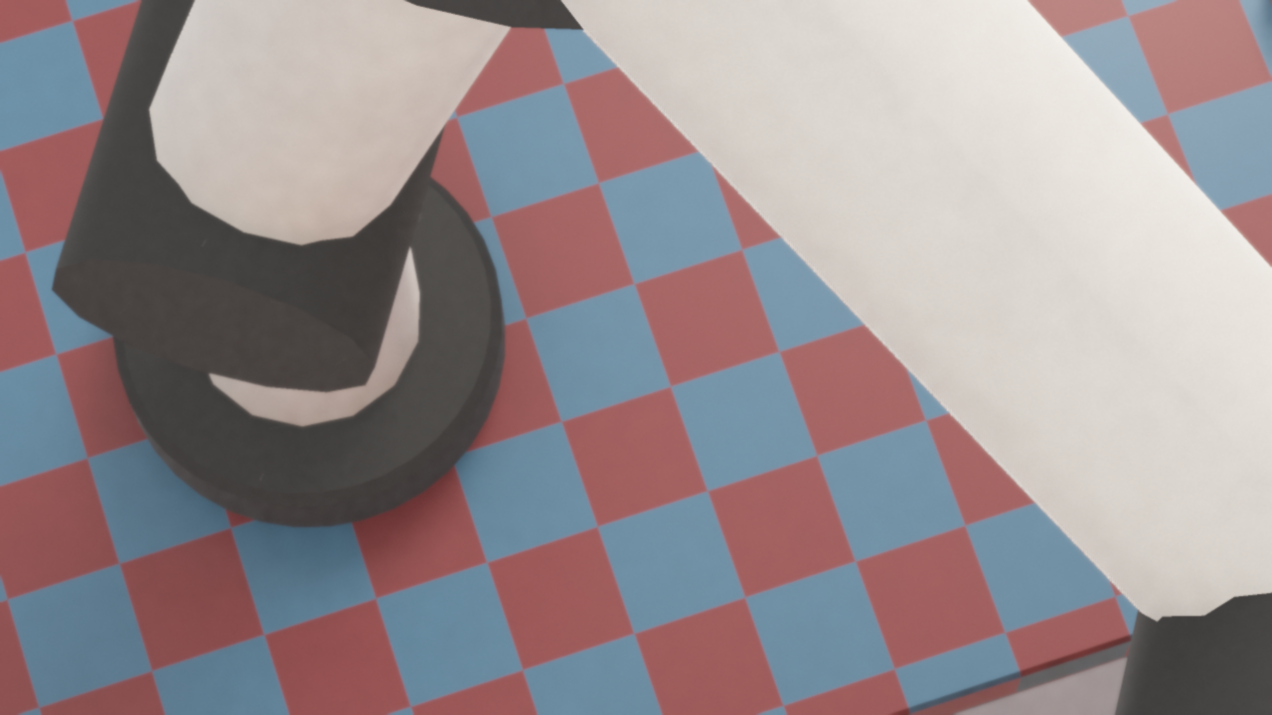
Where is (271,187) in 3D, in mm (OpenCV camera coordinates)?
(-108, -50, 1167)

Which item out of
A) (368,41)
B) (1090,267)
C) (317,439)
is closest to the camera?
(1090,267)

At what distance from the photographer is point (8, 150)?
1.483 m

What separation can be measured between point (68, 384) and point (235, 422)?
79mm

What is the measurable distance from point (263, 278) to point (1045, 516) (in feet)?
1.157

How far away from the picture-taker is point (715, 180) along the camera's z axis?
4.842ft

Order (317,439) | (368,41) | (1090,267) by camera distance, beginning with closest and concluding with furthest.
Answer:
(1090,267)
(368,41)
(317,439)

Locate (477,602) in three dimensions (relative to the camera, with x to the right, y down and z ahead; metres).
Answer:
(-0.057, 0.089, 1.426)

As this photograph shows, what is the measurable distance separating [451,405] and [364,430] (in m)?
0.032

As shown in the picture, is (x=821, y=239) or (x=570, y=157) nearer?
(x=821, y=239)

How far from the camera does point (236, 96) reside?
1123 mm

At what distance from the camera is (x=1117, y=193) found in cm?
93.7

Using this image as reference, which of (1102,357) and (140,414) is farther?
(140,414)

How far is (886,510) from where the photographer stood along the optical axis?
1.435 m

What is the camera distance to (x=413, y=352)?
1419 millimetres

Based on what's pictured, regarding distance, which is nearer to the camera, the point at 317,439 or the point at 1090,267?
the point at 1090,267

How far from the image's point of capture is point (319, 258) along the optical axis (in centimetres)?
122.3

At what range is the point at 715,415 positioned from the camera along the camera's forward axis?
144.7 cm

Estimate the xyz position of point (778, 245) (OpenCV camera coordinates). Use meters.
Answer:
(0.053, -0.042, 1.468)

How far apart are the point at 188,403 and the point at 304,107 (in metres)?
0.335

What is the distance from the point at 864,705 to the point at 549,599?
12.0 centimetres

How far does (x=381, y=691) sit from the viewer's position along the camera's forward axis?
55.76 inches
